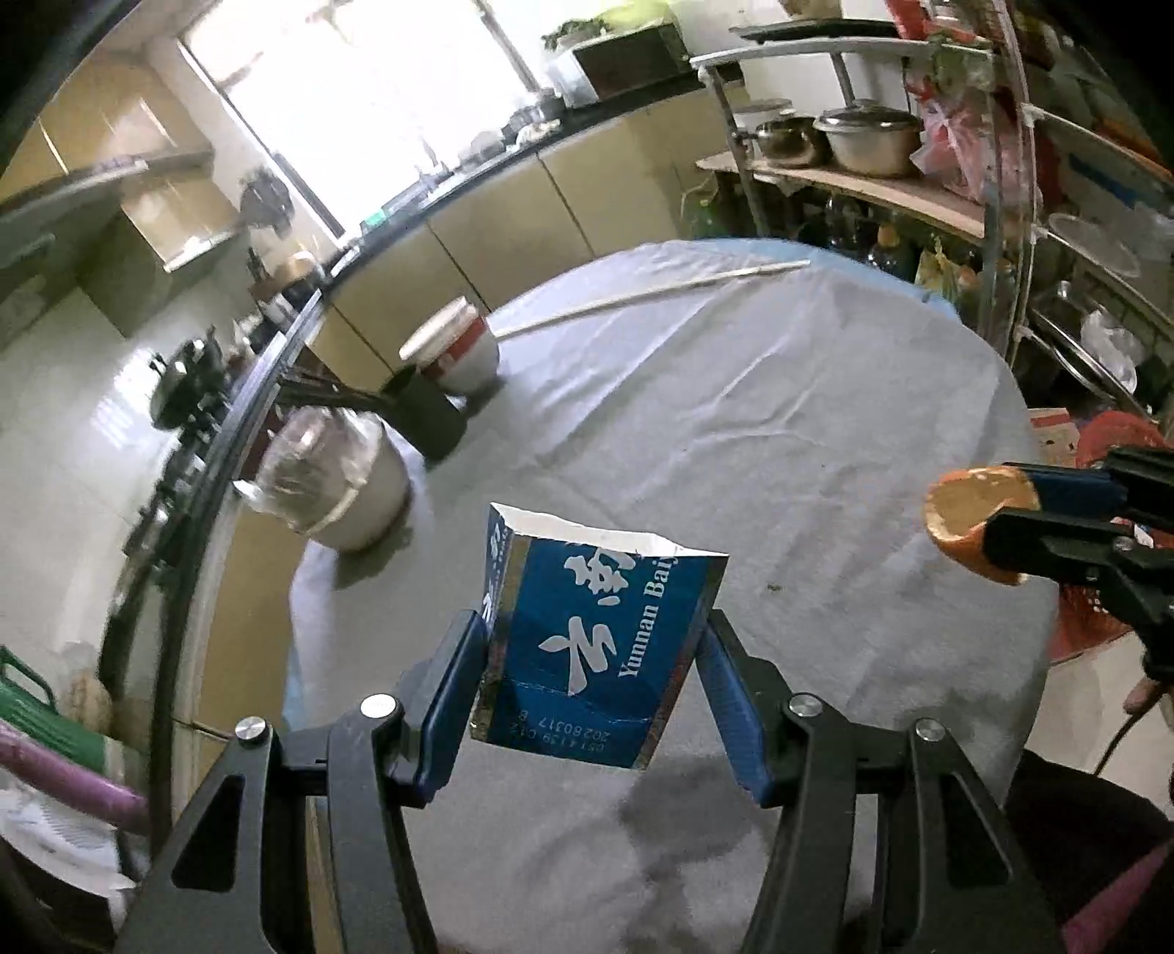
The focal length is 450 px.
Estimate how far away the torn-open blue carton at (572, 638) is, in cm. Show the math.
True span ≈ 5.6 cm
Edge pixels: (486, 622), (691, 662)
Span in the image = √((691 − 486)² + (662 − 622)²) = 209 px
Distance from the camera = focal length × true span / span in the image = 450 × 5.6 / 209 = 12.1 cm
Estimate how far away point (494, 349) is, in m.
0.551
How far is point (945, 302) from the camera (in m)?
0.321
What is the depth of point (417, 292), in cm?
134.6
